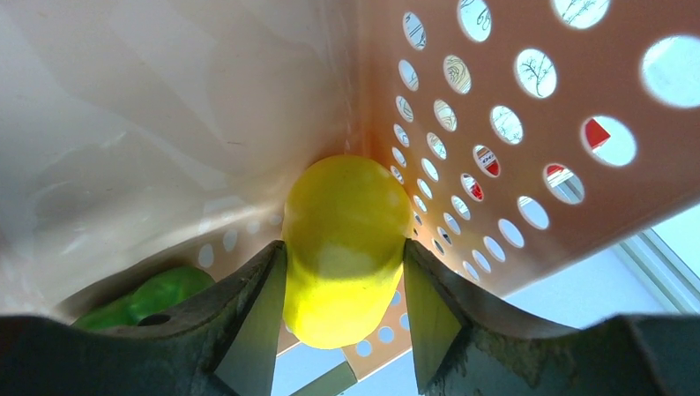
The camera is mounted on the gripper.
(1) Depth check: which is nearer the camera, the spot at (x=40, y=211) or the pink basket at (x=517, y=87)?
Solution: The pink basket at (x=517, y=87).
(2) Looking at this photo, would you say the spot at (x=338, y=25) is nearer to the camera than the spot at (x=338, y=299)? Return a boolean.
Solution: True
(3) Give me the direct distance from the pink basket at (x=517, y=87) to the spot at (x=443, y=287).
Solution: Roughly 4.7cm.
(4) Estimate depth: the spot at (x=642, y=252).
Solution: Roughly 40.9cm.
(5) What is the distance between the camera and the spot at (x=443, y=287)?
Solution: Roughly 9.1cm.
(6) What's the z-distance of the spot at (x=148, y=196) from the camera?
Solution: Roughly 12.1cm.
(7) In the actual world, the spot at (x=338, y=299) is how far from the spot at (x=338, y=25)?
Solution: Roughly 9.0cm.
